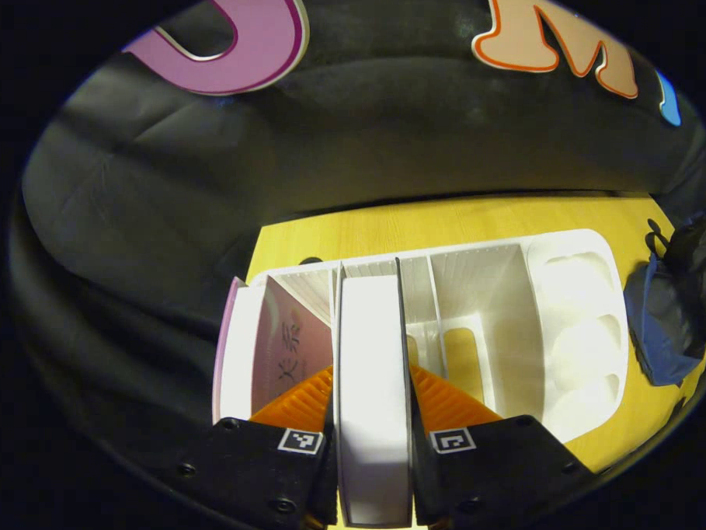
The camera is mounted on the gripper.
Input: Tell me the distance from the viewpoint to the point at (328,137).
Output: 284 millimeters.
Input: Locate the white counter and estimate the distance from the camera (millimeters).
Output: I can't tell, because I don't see any white counter.
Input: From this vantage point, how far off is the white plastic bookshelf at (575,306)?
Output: 152 millimeters.
